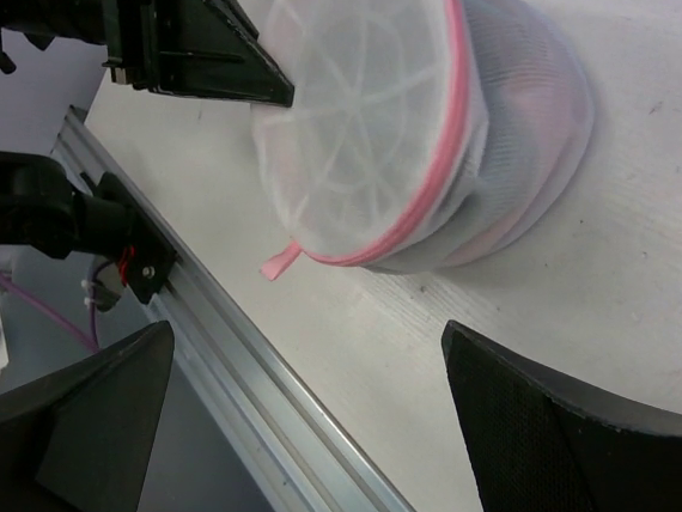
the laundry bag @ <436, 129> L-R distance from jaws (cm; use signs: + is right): +5
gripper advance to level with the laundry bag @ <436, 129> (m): 0.08
